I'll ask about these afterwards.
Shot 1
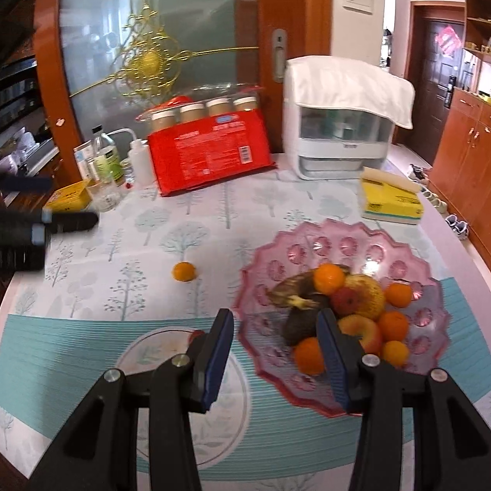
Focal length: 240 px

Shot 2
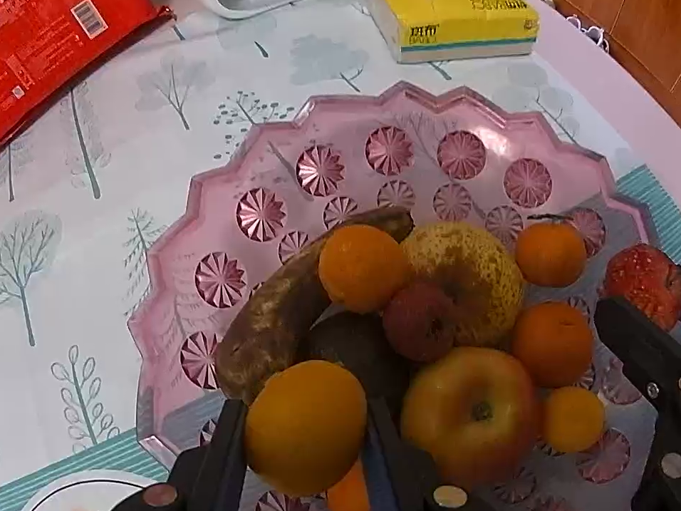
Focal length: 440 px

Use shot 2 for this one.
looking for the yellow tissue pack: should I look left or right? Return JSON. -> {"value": "right"}
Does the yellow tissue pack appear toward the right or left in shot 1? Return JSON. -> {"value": "left"}
